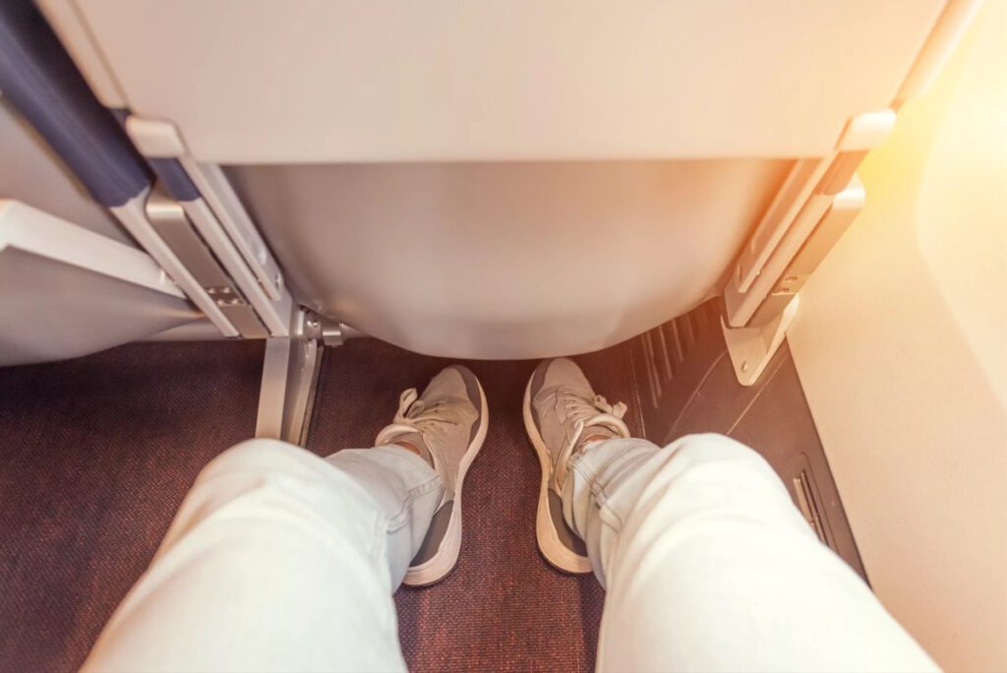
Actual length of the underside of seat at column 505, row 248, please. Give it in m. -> 0.375 m
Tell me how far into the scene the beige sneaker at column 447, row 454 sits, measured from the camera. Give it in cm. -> 92.2 cm
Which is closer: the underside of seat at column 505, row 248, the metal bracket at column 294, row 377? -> the underside of seat
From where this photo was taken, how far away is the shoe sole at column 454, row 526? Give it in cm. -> 91.3 cm
